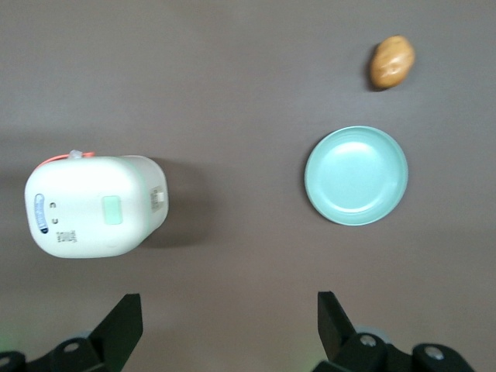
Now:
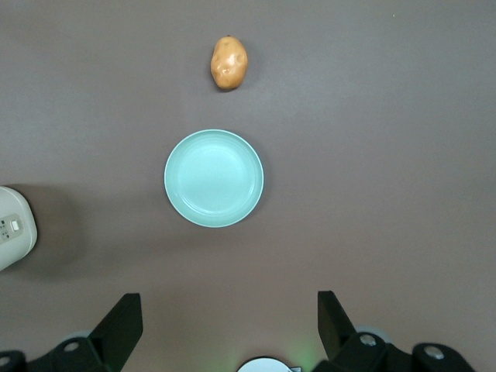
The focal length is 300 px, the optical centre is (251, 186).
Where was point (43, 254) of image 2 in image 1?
[168, 230]
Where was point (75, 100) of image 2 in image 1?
[229, 83]
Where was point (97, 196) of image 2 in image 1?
[231, 179]
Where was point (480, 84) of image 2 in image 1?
out of view
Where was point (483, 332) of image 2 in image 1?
out of view
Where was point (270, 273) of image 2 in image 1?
[390, 280]
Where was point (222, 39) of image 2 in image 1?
[392, 38]
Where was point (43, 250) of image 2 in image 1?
[169, 226]
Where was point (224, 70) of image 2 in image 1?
[391, 69]
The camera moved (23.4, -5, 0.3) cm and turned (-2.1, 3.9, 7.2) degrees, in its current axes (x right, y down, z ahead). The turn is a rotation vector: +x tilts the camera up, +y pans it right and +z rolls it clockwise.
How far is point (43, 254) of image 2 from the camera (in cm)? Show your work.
Match in image 1: (168, 230)
Lens distortion: small
Without the rotation = (168, 230) rotated by (2.1, -3.9, -7.2) degrees = (152, 231)
Parallax in x = 152 - 43 = 109 px
Pixels from centre = 152 - 251 = -99 px
Depth = (focal length * move right - pixels from centre * move ahead) / parallax = (300 * 23.4 - (-99) * 0.3) / 109 = (7020 - (-29.7)) / 109 = 7049.7 / 109 = 64.7 cm
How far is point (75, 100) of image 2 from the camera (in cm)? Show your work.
Match in image 1: (229, 83)
Lens distortion: small
Without the rotation = (229, 83) rotated by (2.1, -3.9, -7.2) degrees = (194, 75)
Parallax in x = 194 - 75 = 119 px
Pixels from centre = 194 - 251 = -57 px
Depth = (focal length * move right - pixels from centre * move ahead) / parallax = (300 * 23.4 - (-57) * 0.3) / 119 = (7020 - (-17.1)) / 119 = 7037.1 / 119 = 59.1 cm
